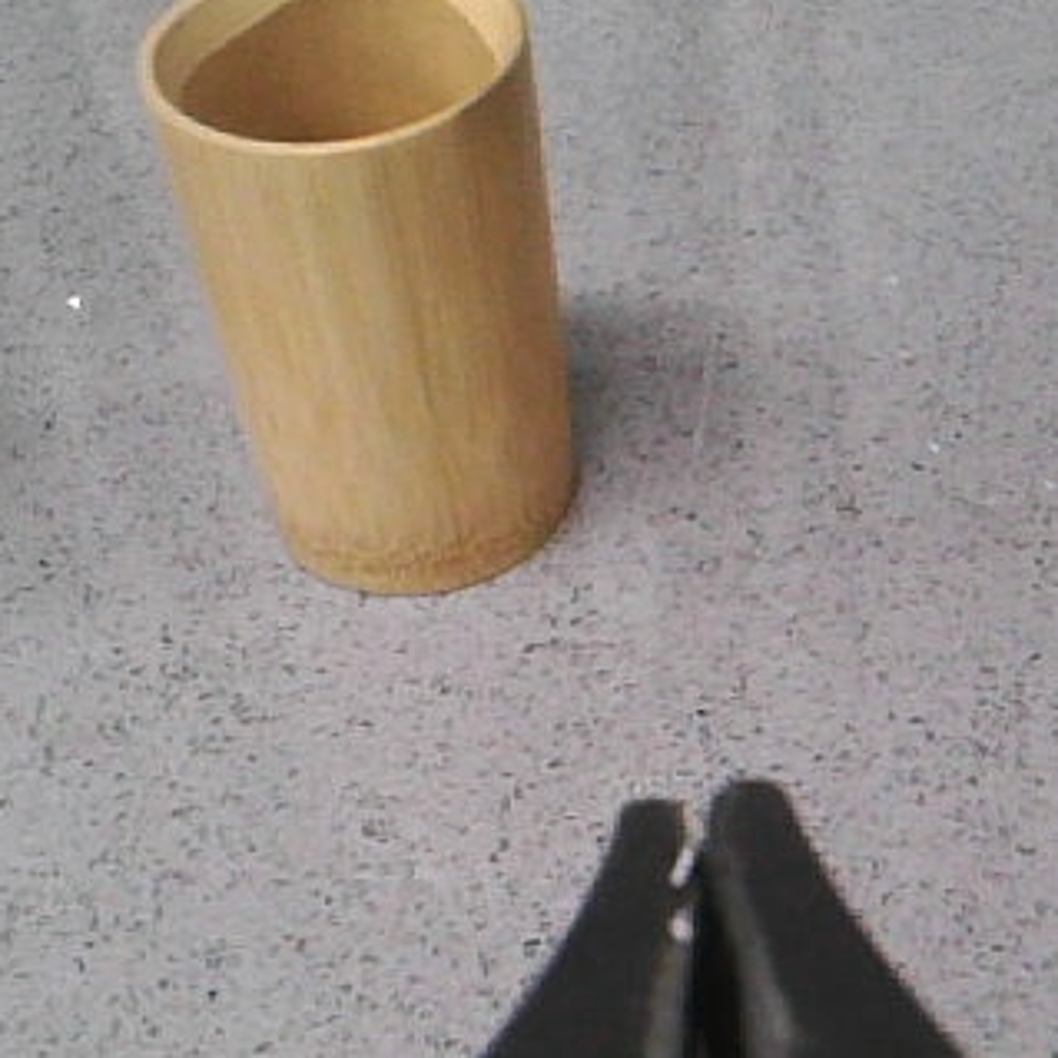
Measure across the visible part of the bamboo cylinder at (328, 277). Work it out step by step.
Real size ≈ 7.3 cm
Edge pixels: (206, 293), (552, 248)
Size in pixels = √((552 − 206)² + (293 − 248)²) = 349 px
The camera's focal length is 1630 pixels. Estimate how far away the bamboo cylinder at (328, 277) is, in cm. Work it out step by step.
Depth = focal length × real size ÷ size in pixels = 1630 × 7.3 ÷ 349 = 34.1 cm
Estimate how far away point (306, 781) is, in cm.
35.5
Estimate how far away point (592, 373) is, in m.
0.452
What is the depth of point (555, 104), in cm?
55.2
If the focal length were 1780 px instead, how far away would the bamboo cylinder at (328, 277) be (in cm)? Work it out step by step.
Depth = focal length × real size ÷ size in pixels = 1780 × 7.3 ÷ 349 = 37.2 cm
